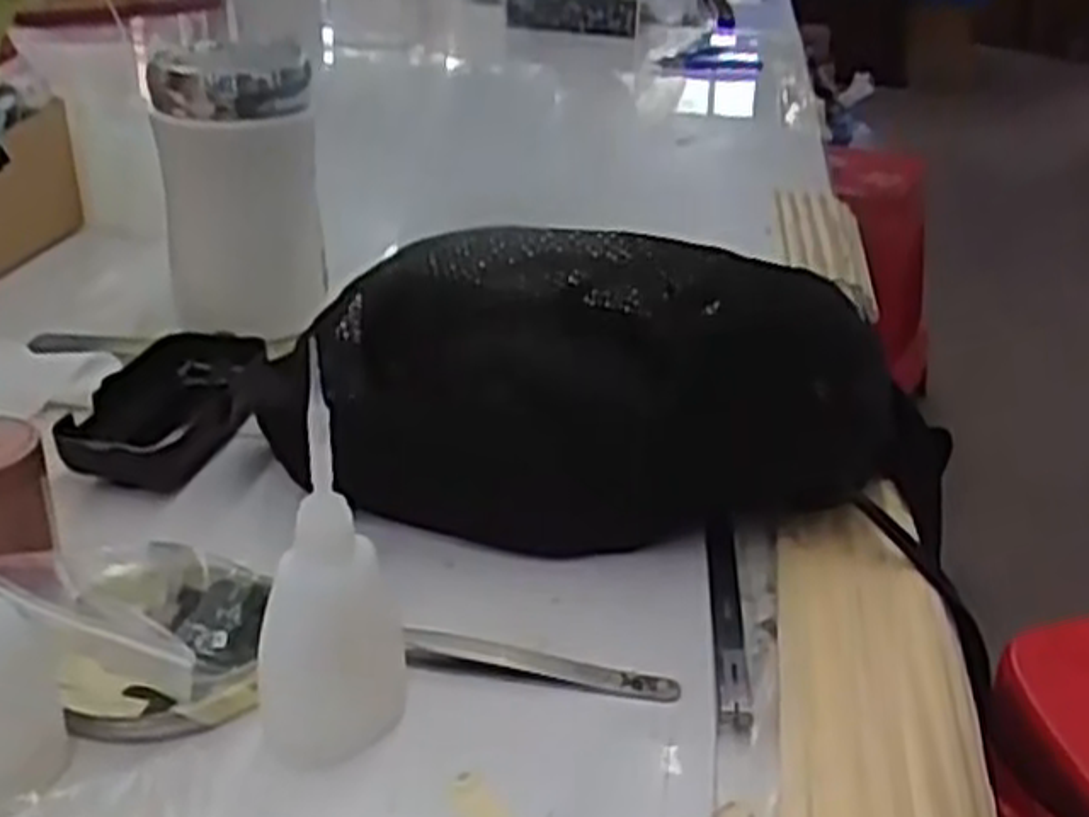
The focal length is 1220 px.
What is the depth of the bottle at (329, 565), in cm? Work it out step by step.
Edge pixels: (313, 340), (310, 767)
Physical size ≈ 12.7 cm
Apparent size = √((313 - 310)² + (767 - 340)²) = 427 px
Depth = focal length × physical size / apparent size = 1220 × 12.7 / 427 = 36.3 cm
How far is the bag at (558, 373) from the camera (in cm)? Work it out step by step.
Edge pixels: (55, 423), (943, 474)
Physical size ≈ 36.1 cm
Apparent size = √((943 - 55)² + (474 - 423)²) = 889 px
Depth = focal length × physical size / apparent size = 1220 × 36.1 / 889 = 49.5 cm
